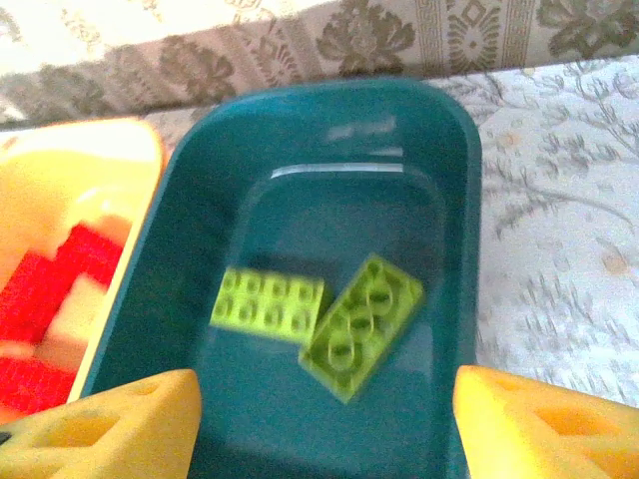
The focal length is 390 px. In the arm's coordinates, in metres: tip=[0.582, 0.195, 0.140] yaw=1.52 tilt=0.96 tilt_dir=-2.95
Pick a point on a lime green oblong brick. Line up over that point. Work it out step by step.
Lime green oblong brick: pixel (355, 333)
Where the gripper would land: (399, 413)
Error right in the image ~ -0.015 m
Error up in the image ~ 0.035 m
Image right, in the arm's axes = (cos(yaw), sin(yaw)) = (cos(1.52), sin(1.52)) = (0.051, 0.999)
Image up, in the arm's axes = (-sin(yaw), cos(yaw)) = (-0.999, 0.051)
Move = error right * image right + error up * image up = -0.015 * (0.051, 0.999) + 0.035 * (-0.999, 0.051) = (-0.036, -0.013) m
New position = tip + move = (0.582, 0.195) + (-0.036, -0.013) = (0.546, 0.182) m
Distance to move = sqrt((-0.036)**2 + (-0.013)**2) = 0.038 m
Lined up before moving (within 0.02 m)? 0.038 >= 0.02, so no
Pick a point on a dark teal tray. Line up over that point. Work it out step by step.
Dark teal tray: pixel (298, 180)
Where the gripper would land: (399, 413)
Error right in the image ~ -0.051 m
Error up in the image ~ 0.144 m
Image right, in the arm's axes = (cos(yaw), sin(yaw)) = (cos(1.52), sin(1.52)) = (0.051, 0.999)
Image up, in the arm's axes = (-sin(yaw), cos(yaw)) = (-0.999, 0.051)
Move = error right * image right + error up * image up = -0.051 * (0.051, 0.999) + 0.144 * (-0.999, 0.051) = (-0.146, -0.044) m
New position = tip + move = (0.582, 0.195) + (-0.146, -0.044) = (0.436, 0.151) m
Distance to move = sqrt((-0.146)**2 + (-0.044)**2) = 0.152 m
Lined up before moving (within 0.02 m)? 0.152 >= 0.02, so no
